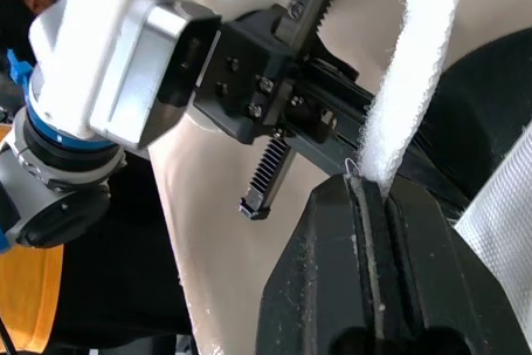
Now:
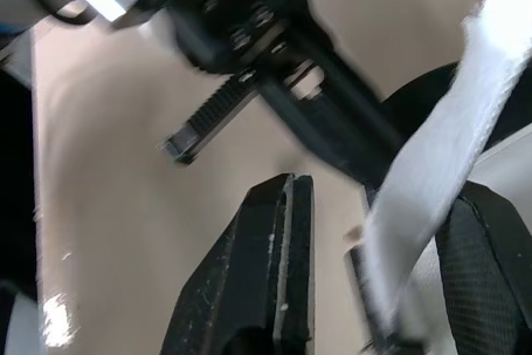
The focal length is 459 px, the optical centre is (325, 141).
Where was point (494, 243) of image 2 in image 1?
on the gripper
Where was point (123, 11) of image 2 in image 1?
[138, 134]
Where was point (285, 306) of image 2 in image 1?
on the gripper
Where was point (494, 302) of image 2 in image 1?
on the gripper
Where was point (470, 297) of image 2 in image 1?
on the gripper
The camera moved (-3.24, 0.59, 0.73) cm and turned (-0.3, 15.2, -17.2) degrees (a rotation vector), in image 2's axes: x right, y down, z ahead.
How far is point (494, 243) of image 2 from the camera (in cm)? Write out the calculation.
Match in image 1: it moves with the camera, so can't triangulate
Estimated depth ≈ 6.8 cm
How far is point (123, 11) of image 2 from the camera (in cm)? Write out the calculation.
Match in image 1: (138, 134)
Lens distortion: small
With the camera's turn undone = (138, 134) rotated by (0.3, -15.2, 17.2) degrees = (-10, 46)
Disparity in x = -10 - 123 = -133 px
Pixels from centre = -10 - 325 = -335 px
Depth = (focal length * move right - pixels from centre * move ahead) / disparity = (459 * (-3.24) - (-335) * 0.73) / (-133) = (-1487.16 - (-244.55)) / (-133) = -1242.61 / (-133) = 9.3 cm
